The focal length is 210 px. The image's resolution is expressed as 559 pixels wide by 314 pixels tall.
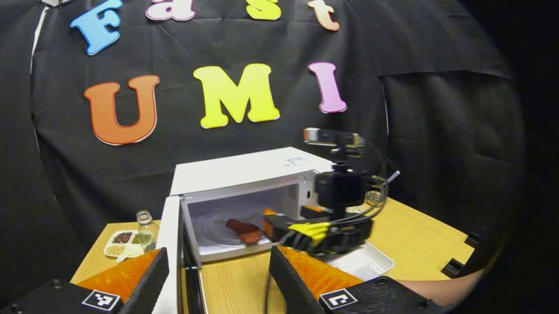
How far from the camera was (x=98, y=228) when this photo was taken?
0.55 metres

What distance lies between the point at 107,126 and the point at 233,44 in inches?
24.97

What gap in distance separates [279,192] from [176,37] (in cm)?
77.4

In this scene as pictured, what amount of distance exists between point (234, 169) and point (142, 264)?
0.40 metres

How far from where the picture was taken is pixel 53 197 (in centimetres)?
40.2

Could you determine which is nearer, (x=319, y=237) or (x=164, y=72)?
(x=319, y=237)

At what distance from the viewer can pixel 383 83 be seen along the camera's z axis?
1012 millimetres

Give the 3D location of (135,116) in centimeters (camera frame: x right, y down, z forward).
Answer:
(-50.8, -17.4, 61.0)

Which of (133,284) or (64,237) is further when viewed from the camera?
(64,237)

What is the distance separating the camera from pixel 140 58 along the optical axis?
58.2 cm

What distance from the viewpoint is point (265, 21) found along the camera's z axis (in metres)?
0.80

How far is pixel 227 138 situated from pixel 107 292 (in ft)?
2.53

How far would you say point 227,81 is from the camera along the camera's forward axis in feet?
2.52

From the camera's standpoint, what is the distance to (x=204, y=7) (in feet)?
2.15

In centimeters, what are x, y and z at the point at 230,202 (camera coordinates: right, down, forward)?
(-15.2, 16.8, 63.7)

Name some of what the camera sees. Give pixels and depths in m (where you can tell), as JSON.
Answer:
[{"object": "snack dish", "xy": [122, 242], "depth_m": 0.431}, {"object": "wooden table", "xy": [239, 288], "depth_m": 0.356}, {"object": "microwave oven", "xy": [242, 200], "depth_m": 0.647}, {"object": "open microwave door", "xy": [181, 288]}, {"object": "small glass jar", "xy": [145, 229]}, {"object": "white tray", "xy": [372, 258], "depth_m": 0.414}]

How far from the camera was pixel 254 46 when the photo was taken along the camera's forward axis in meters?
0.80

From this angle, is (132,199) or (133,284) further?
(132,199)
